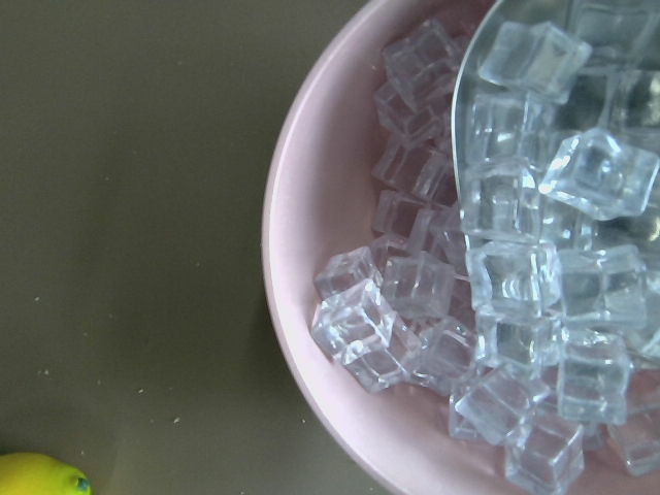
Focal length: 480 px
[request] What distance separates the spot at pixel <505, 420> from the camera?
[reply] About 17.1 centimeters from the camera.
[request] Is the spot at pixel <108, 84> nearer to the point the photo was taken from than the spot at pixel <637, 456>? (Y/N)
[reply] N
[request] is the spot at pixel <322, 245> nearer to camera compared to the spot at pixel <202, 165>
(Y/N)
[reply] Y
